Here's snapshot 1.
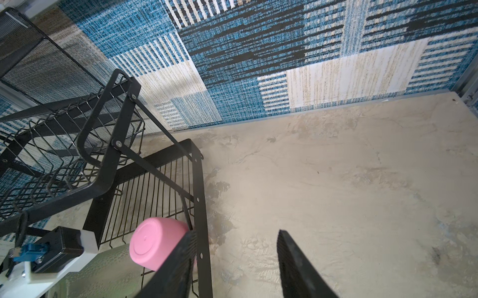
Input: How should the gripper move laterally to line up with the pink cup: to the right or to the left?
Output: Left.
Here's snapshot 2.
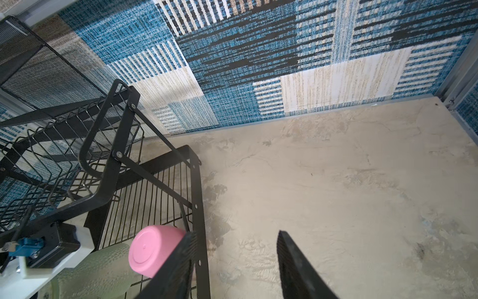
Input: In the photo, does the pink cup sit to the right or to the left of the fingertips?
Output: Left.
